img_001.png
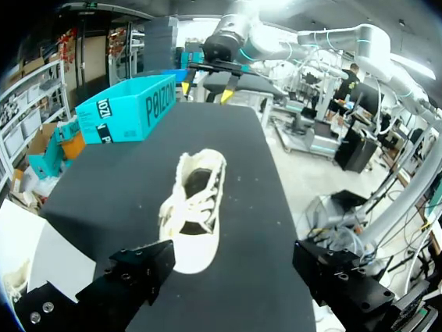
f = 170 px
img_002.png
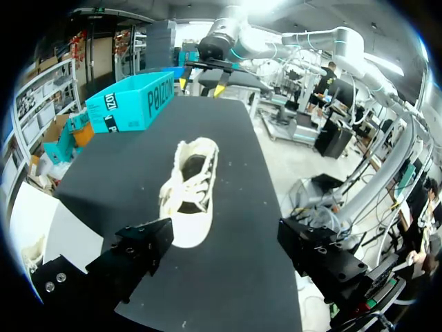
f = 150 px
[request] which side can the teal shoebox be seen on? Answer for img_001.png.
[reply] Left.
